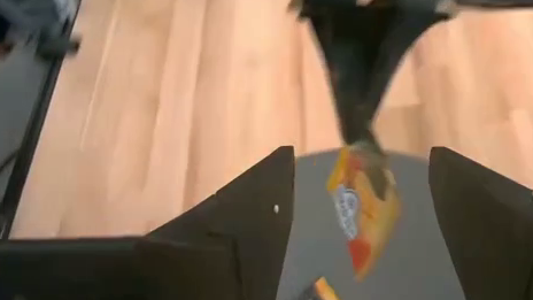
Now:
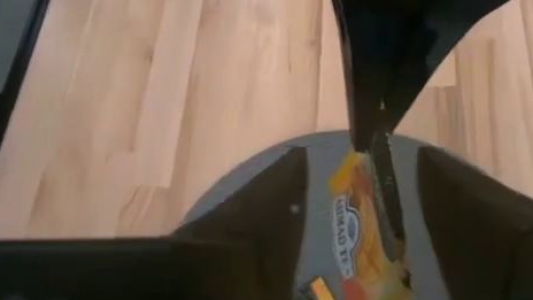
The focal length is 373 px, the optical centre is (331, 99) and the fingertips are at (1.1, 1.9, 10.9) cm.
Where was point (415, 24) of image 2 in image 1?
[375, 53]
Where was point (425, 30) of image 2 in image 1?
[381, 56]
